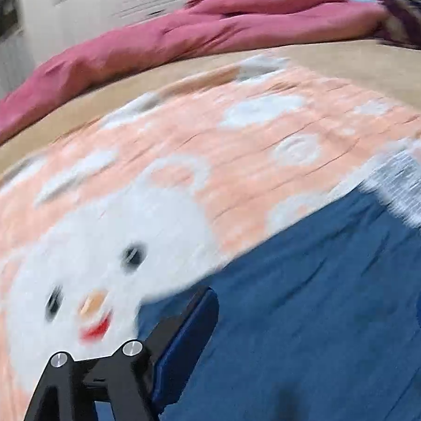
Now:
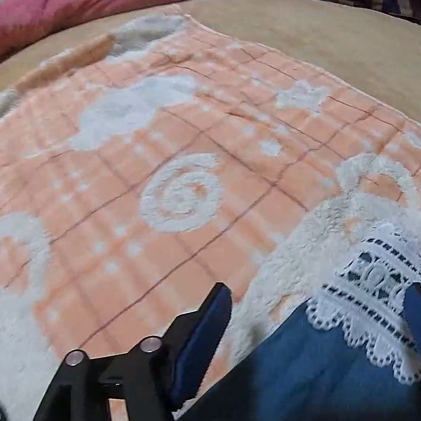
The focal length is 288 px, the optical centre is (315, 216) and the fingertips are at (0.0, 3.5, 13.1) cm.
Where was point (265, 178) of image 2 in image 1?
[346, 145]
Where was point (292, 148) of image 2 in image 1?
[362, 132]
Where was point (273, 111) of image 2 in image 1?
[351, 115]
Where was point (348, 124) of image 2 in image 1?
[398, 123]
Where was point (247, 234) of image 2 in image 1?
[335, 167]
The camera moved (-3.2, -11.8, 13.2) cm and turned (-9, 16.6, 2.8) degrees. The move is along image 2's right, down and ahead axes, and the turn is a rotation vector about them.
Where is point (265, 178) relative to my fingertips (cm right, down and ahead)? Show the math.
In image 1: (346, 145)
Lens distortion: small
With the camera's turn undone = (346, 145) rotated by (9, -16.6, -2.8) degrees = (256, 94)
Parallax in y = 94 - 178 = -84 px
Pixels from centre = 94 - 216 = -122 px
Depth = (focal length * move down - pixels from centre * move ahead) / parallax = (288 * (-11.8) - (-122) * 13.2) / (-84) = (-3398.4 - (-1610.4)) / (-84) = -1788 / (-84) = 21.3 cm
Right of the camera = (x - centre x) * depth / focal length = (265 - 315) * 21.3 / 288 = -3.7 cm
Down from the camera = (y - centre y) * depth / focal length = (178 - 216) * 21.3 / 288 = -2.8 cm
From the fingertips = (right, down, depth) - fingertips = (-3.7, -2.8, 21.3) - (0.0, 3.5, 13.1) = (-3.7, -6.3, 8.2) cm
Between the fingers? no
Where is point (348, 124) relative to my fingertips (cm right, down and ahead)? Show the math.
In image 1: (398, 123)
Lens distortion: too large to triangulate
Estimated depth ~ 26.1 cm
Right of the camera ~ 3.1 cm
Down from the camera ~ -8.8 cm
From the fingertips = (right, down, depth) - fingertips = (3.1, -8.8, 26.1) - (0.0, 3.5, 13.1) = (3.1, -12.3, 13.0) cm
Between the fingers? no
